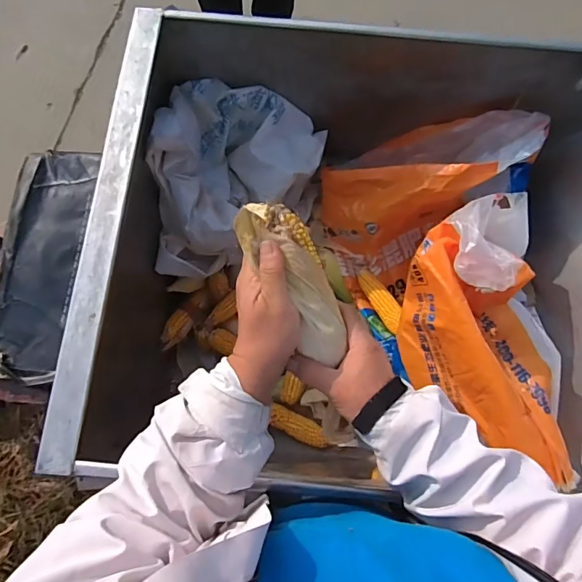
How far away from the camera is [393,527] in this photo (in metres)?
0.350

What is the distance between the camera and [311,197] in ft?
3.417

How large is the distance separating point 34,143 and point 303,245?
1.896m

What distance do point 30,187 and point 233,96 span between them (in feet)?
1.682

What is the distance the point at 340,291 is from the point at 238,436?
0.611 meters

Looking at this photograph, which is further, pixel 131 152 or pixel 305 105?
pixel 305 105

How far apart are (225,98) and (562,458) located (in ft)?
2.772

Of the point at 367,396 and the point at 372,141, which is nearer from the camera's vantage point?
the point at 367,396

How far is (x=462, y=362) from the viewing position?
2.207 feet

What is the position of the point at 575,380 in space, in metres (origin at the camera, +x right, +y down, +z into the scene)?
(0.552, 0.174, 0.833)

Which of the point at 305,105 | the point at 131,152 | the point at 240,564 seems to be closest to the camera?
the point at 240,564

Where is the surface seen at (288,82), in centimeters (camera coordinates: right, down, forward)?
(-0.6, -42.4, 86.0)

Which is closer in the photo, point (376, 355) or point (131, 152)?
point (376, 355)

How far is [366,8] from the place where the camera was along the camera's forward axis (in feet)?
7.369

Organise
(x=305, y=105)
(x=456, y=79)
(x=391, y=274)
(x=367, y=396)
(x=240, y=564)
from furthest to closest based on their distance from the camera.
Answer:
(x=391, y=274)
(x=305, y=105)
(x=456, y=79)
(x=367, y=396)
(x=240, y=564)

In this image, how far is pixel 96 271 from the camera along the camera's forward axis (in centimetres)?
58.9

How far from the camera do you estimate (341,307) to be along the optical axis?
451 mm

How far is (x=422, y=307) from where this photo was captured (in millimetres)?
732

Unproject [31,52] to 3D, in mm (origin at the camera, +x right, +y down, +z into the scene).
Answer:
(-1212, -1116, 2000)

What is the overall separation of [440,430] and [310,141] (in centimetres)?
69.8

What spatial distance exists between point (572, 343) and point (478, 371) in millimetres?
349

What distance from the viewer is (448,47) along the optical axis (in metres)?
0.758

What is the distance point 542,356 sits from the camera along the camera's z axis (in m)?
0.740
